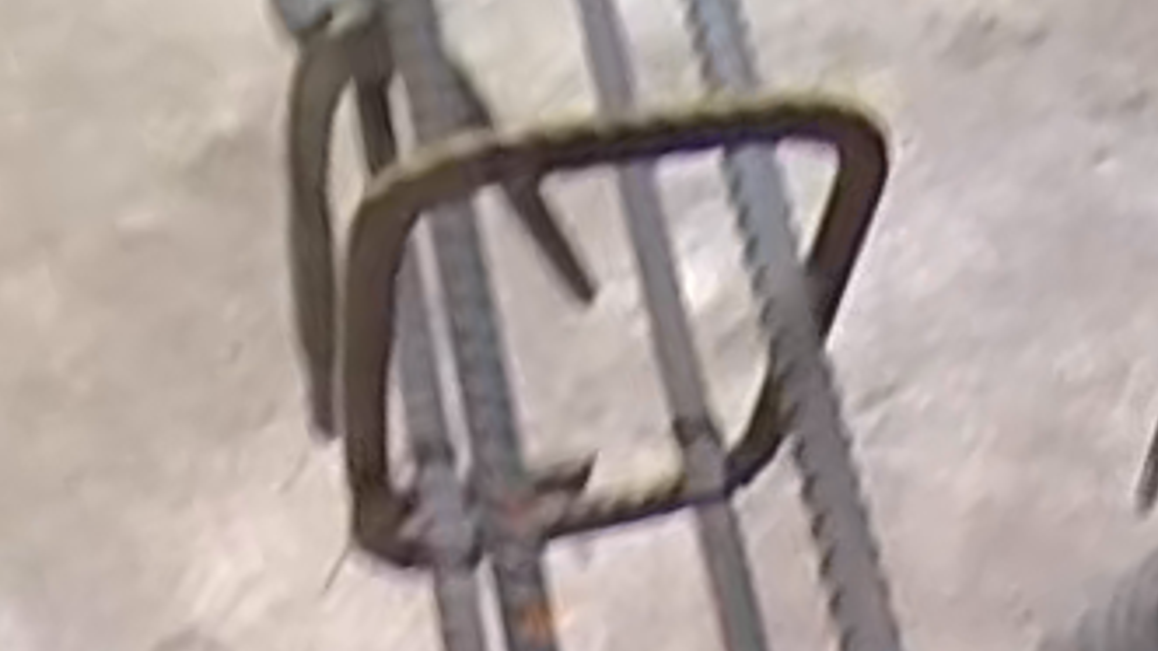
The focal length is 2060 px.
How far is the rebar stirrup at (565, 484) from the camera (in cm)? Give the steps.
Opposite edges: (345, 235), (870, 231)
Physical span ~ 10.2 cm
Span in the image = sqrt((870 - 345)**2 + (235 - 231)**2) = 525 px
Distance = focal length * physical span / span in the image = 2060 * 10.2 / 525 = 40.0 cm
